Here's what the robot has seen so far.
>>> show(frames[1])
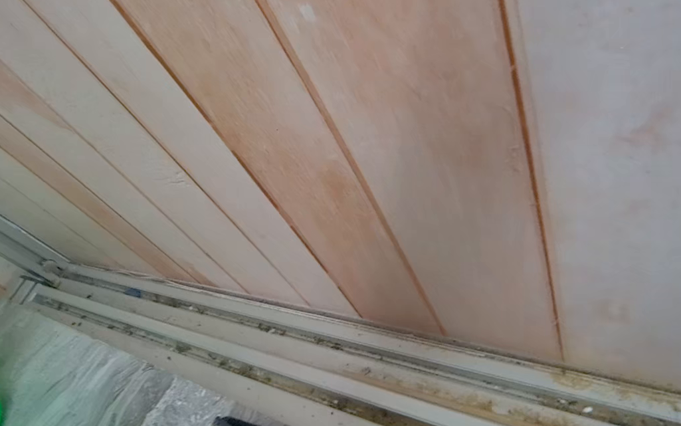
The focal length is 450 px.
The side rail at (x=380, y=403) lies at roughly 24.5 centimetres from the camera.
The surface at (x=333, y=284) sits 29.3 centimetres from the camera.
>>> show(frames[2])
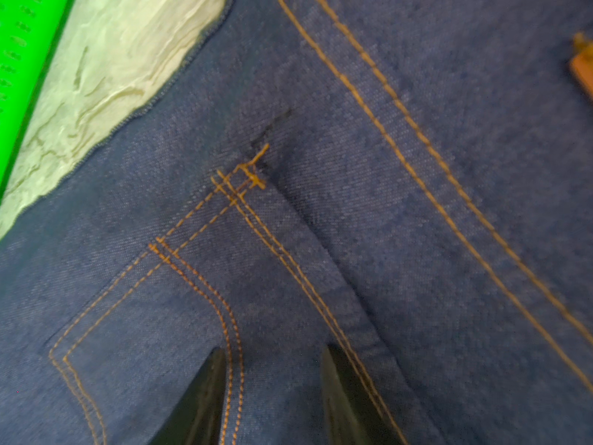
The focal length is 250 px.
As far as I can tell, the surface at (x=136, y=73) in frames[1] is 20.7 centimetres from the camera.
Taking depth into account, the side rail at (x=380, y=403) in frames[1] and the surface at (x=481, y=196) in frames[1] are 13.5 centimetres apart.
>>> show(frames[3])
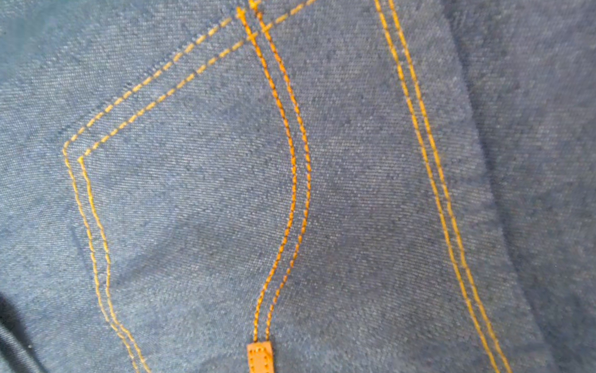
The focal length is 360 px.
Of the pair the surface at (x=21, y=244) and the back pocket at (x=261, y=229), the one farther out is the surface at (x=21, y=244).
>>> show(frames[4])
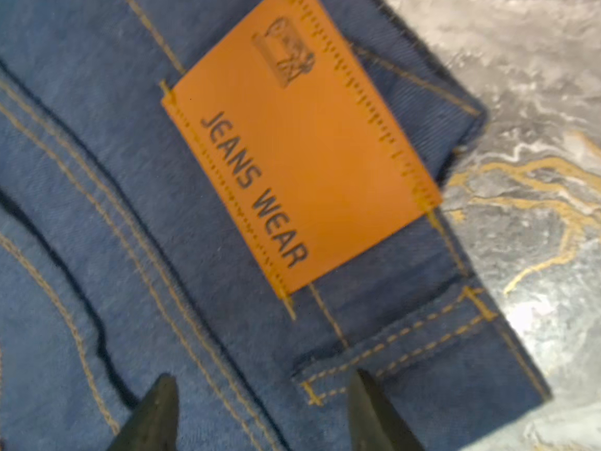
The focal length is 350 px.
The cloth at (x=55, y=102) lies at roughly 11.4 centimetres from the camera.
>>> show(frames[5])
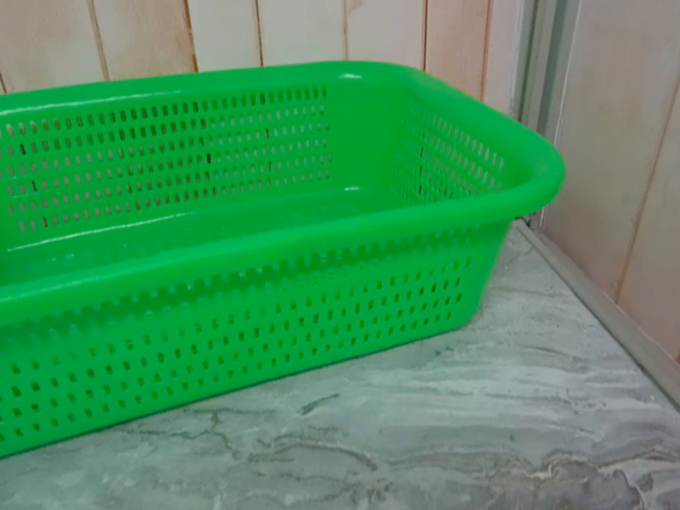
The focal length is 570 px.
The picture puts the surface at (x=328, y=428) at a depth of 27.5 centimetres.
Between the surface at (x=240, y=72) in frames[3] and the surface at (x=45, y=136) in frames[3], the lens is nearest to the surface at (x=240, y=72) in frames[3].
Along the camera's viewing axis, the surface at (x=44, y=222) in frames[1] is 47.9 centimetres out.
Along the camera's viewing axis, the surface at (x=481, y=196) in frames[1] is 16.9 centimetres out.
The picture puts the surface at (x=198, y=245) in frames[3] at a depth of 12.3 centimetres.
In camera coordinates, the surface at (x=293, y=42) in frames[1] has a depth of 15.4 centimetres.
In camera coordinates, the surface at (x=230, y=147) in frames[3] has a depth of 11.5 centimetres.
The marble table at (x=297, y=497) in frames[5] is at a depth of 24.4 centimetres.
